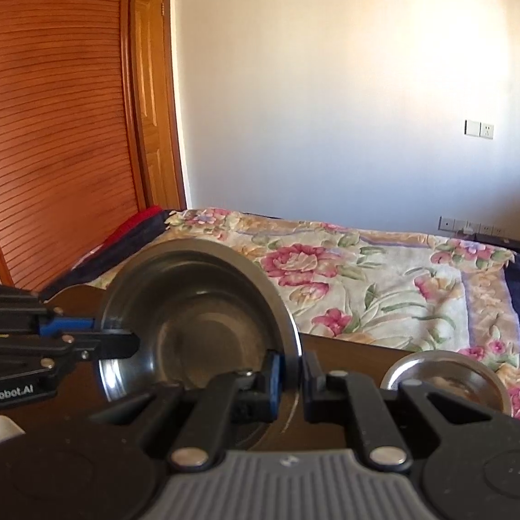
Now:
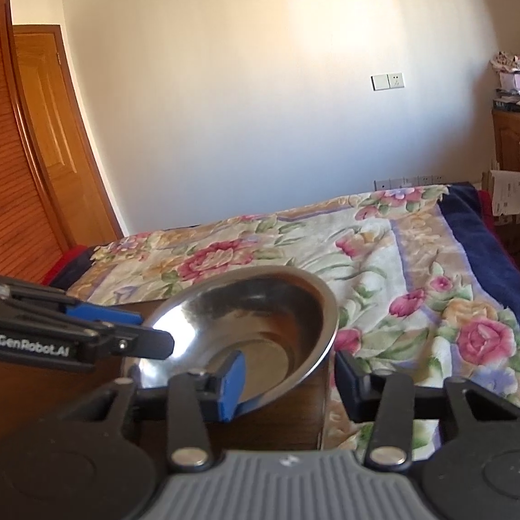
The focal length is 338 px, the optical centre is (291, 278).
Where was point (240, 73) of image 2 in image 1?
[345, 78]
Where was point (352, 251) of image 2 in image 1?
[428, 294]
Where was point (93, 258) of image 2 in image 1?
[168, 222]
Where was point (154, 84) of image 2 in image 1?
[256, 62]
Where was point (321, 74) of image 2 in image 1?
[421, 104]
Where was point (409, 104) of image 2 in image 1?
[492, 156]
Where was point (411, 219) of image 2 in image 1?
[479, 277]
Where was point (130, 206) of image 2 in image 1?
[199, 172]
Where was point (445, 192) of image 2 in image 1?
[511, 259]
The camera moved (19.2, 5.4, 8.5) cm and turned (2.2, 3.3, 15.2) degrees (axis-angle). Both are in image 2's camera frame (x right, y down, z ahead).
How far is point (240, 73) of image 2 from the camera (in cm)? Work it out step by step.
Same point in image 1: (345, 78)
Lens distortion: too large to triangulate
Depth by eye ≈ 161.7 cm
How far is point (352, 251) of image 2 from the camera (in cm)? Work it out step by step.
Same point in image 1: (428, 294)
Lens distortion: too large to triangulate
Depth by eye ≈ 87.9 cm
